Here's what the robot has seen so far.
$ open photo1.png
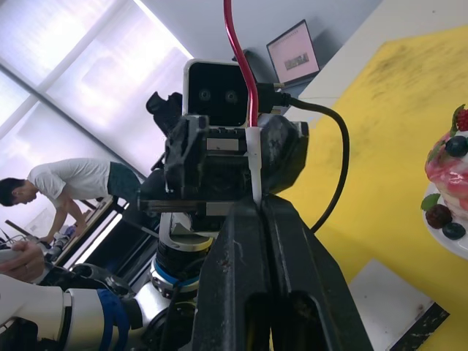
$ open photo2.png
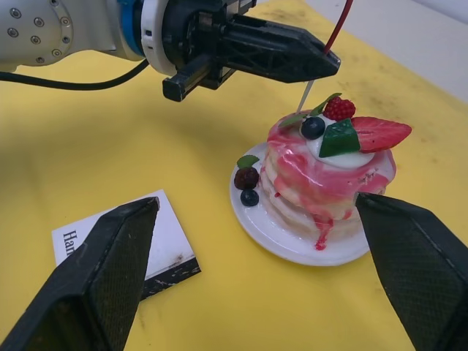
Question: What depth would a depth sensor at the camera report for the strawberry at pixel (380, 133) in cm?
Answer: About 16.6 cm

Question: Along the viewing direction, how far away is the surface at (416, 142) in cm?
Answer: About 29.0 cm

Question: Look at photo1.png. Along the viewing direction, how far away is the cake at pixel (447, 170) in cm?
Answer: About 20.0 cm

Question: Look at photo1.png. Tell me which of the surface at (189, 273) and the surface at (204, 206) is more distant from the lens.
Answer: The surface at (189, 273)

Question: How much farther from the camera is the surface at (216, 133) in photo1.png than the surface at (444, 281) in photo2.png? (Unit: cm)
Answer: 10.5 cm

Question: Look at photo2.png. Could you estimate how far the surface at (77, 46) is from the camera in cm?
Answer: About 19.3 cm

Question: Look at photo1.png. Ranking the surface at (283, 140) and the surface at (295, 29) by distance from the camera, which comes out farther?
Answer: The surface at (295, 29)

